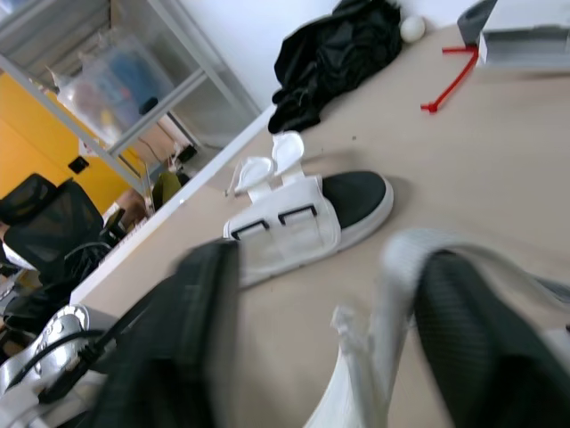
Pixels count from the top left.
depth reading for the spot at pixel x=172, y=26 ... 1264mm
the spot at pixel x=274, y=262 z-depth ... 338mm
straight-line distance the spot at pixel x=274, y=262 to the spot at pixel x=172, y=26 ... 1251mm
depth to the spot at pixel x=280, y=353 ... 266mm
closer one (the spot at pixel x=422, y=255, the spot at pixel x=289, y=96) ... The spot at pixel x=422, y=255
the spot at pixel x=255, y=212 depth value ... 329mm
